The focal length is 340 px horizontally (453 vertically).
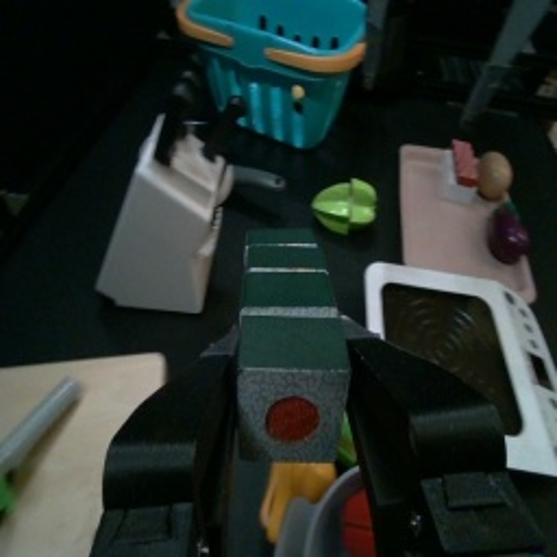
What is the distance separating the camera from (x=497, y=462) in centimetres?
7.2

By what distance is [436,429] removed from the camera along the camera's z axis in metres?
0.07

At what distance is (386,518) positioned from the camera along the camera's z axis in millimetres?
99

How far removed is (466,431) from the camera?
72 mm

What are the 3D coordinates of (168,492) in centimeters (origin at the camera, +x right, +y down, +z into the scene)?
(-2.3, 3.2, 6.9)

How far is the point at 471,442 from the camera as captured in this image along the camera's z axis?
0.236 ft

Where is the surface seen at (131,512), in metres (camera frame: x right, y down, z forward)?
(-0.030, 0.035, 0.069)

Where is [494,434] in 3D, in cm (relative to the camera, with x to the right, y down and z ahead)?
(4.6, 2.5, 7.2)

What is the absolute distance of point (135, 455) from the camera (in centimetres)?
7.0

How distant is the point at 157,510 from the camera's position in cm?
6.9

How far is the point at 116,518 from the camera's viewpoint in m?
0.07

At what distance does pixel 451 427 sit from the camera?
0.238ft
